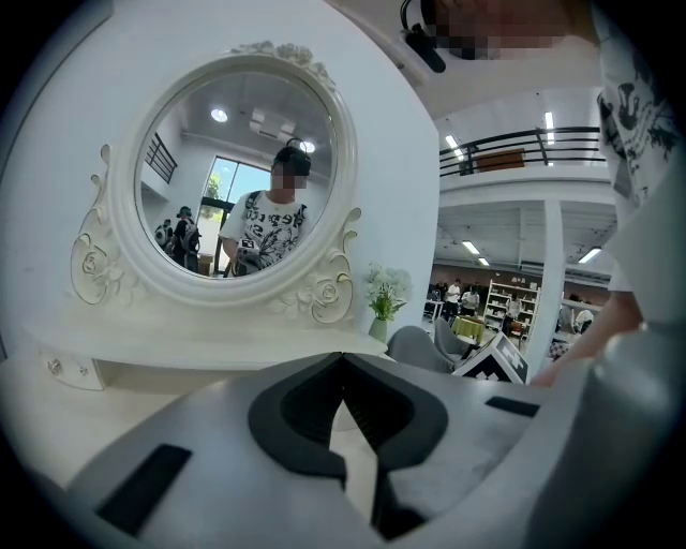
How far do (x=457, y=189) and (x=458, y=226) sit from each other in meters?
1.137

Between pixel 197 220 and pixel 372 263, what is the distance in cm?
44.9

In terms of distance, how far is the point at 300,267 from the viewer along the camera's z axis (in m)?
0.333

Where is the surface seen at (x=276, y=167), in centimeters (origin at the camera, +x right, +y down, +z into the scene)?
(-14.9, -23.9, 31.0)

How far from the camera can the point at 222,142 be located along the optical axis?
23.8 centimetres

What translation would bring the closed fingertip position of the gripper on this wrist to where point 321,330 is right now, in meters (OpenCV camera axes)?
(-0.062, 0.086, 0.277)

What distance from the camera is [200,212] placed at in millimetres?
245

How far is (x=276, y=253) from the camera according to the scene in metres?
0.330

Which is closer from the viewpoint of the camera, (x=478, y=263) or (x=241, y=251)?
(x=241, y=251)

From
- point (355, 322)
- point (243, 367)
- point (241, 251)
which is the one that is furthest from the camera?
point (355, 322)

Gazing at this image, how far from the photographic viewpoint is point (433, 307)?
4444mm

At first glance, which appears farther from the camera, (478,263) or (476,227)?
(478,263)

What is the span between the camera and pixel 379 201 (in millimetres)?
474

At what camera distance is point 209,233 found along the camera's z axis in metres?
0.260

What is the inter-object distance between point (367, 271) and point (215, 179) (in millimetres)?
430

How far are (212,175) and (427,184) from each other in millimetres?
830

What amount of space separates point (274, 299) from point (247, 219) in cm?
17.8

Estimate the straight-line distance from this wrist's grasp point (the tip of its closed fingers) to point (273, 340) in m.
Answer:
0.252

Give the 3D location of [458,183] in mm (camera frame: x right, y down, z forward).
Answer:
(1841, -1448, 2069)

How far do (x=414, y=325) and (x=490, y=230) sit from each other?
3497 mm

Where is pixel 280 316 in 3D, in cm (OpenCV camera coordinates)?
(-13.7, 9.3, 33.8)

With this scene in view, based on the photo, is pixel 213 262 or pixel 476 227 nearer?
pixel 213 262

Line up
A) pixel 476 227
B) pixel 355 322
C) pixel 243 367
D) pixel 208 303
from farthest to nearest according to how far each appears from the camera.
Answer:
pixel 476 227
pixel 355 322
pixel 208 303
pixel 243 367

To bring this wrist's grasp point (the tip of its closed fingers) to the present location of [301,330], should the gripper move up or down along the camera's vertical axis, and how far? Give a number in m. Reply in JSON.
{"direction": "down", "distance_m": 0.080}

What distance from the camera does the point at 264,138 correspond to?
28.3cm

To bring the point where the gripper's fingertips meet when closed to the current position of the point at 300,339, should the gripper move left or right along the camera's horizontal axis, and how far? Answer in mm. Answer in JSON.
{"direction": "left", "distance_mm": 99}

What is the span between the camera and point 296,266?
1.075 ft
